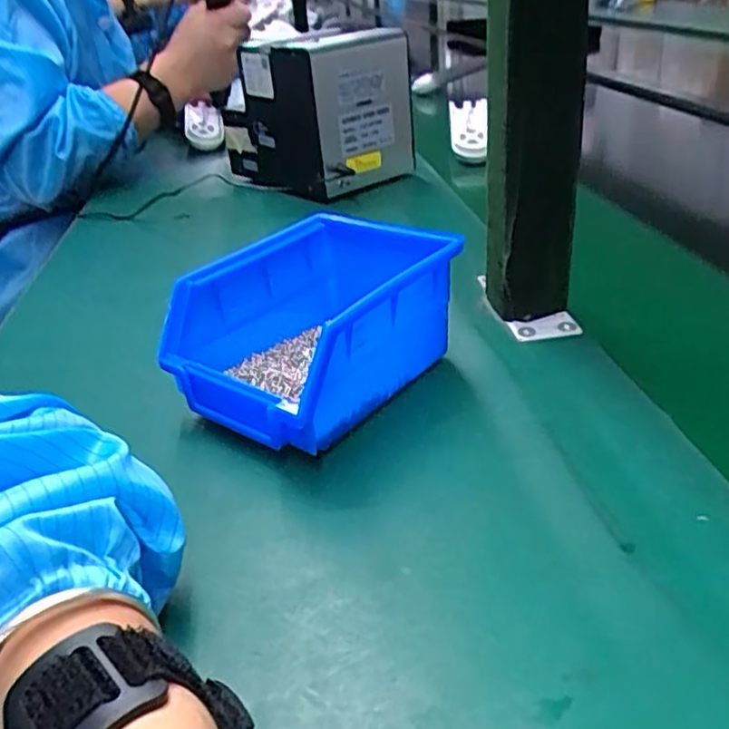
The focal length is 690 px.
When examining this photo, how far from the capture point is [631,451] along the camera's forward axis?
32.8cm

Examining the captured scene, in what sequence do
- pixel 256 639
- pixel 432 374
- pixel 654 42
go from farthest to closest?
1. pixel 654 42
2. pixel 432 374
3. pixel 256 639

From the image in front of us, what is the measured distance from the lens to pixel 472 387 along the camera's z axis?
0.385 m

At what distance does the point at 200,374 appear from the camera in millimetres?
355

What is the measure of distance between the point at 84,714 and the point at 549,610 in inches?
6.36

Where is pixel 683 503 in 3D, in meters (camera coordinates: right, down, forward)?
(0.136, 0.059, 0.296)

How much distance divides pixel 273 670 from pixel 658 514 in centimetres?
17.0

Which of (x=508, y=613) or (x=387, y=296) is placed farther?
(x=387, y=296)

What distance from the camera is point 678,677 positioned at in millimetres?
228

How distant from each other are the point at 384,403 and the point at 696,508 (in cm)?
15.6

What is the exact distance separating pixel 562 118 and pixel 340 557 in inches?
11.01

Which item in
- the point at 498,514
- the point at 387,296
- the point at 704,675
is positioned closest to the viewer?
the point at 704,675

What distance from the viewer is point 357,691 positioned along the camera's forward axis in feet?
0.770

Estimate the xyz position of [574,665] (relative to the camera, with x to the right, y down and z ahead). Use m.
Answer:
(0.071, 0.102, 0.234)

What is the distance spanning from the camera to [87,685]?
0.176 m

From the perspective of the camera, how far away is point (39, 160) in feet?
2.456

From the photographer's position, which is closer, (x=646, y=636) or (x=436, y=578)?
(x=646, y=636)

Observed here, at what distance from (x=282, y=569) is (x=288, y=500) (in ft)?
0.150

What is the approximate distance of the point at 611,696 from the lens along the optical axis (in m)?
0.225

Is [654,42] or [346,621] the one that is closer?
[346,621]

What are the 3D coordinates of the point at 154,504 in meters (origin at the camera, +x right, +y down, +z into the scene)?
(-0.076, 0.051, 0.252)

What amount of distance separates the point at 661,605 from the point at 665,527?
0.140 feet

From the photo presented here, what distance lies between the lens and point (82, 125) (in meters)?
0.747
